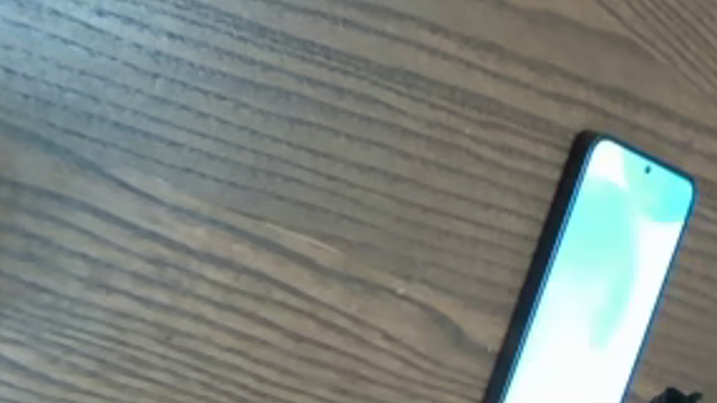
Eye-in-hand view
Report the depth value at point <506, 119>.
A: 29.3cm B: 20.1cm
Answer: A
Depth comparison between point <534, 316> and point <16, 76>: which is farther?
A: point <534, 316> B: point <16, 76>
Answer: A
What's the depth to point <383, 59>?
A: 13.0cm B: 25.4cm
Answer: B
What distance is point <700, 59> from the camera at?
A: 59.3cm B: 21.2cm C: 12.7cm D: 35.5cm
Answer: D
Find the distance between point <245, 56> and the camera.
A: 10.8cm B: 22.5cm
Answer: B
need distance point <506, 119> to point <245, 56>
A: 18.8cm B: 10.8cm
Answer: B
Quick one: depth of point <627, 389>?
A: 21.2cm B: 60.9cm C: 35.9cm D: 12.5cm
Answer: C
